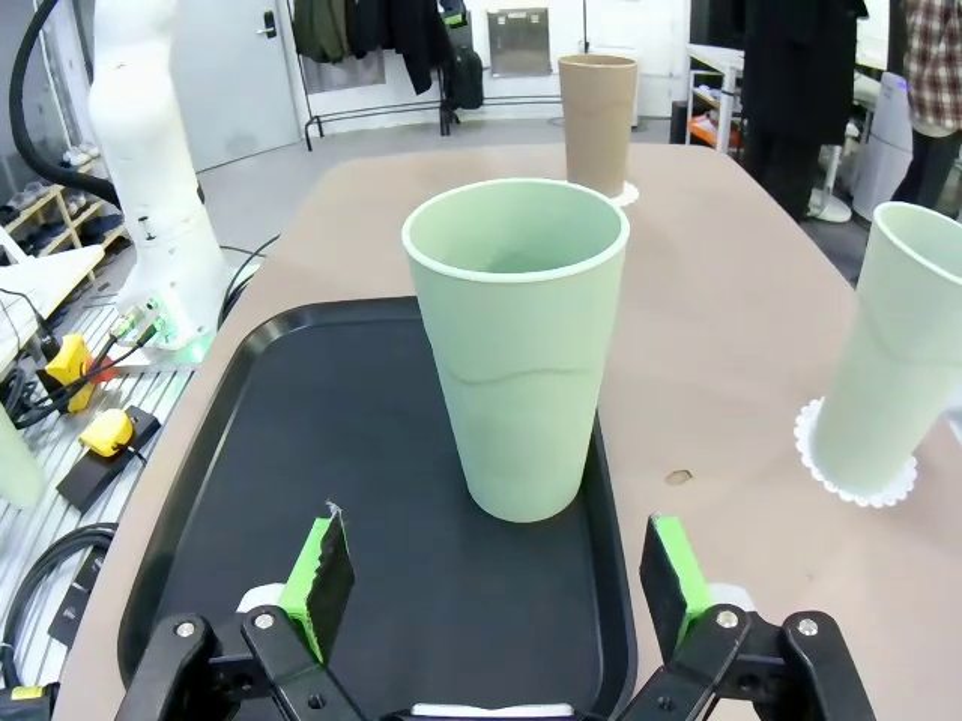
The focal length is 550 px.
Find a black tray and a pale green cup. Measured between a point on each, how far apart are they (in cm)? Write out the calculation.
Black tray: pixel (347, 452), depth ≈ 33.1 cm
Pale green cup: pixel (519, 338), depth ≈ 18.7 cm
Offset in the image plane ≈ 11.4 cm
Depth offset = 33.1 - 18.7 = 14.4 cm
Distance = √(offset in the image plane² + depth offset²) = √(11.4² + 14.4²) = 18.4 cm
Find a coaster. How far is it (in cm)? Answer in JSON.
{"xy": [898, 484], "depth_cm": 27.3}
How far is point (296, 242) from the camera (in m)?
0.564
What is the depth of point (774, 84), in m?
1.553
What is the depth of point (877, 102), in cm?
195.5
